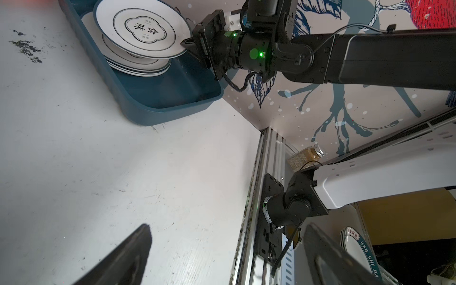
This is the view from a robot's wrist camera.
<question>Straight-line distance from the fingertips of the gripper to the plastic bin at (154,100): greater than 30 in?
(a) Yes (b) No</question>
<answer>b</answer>
<question>For the plastic bin at (154,100) to reach the white plate at (141,25), which vertical direction in the image does it need to move?
(a) down (b) up</question>
<answer>b</answer>
<question>Quick one: is the white plate at (141,25) right or left of the gripper in the frame?
(a) right (b) left</question>
<answer>b</answer>
<question>do the fingertips undershoot the white plate at (141,25) when the gripper goes 8 in forward?
(a) No (b) Yes</question>
<answer>b</answer>
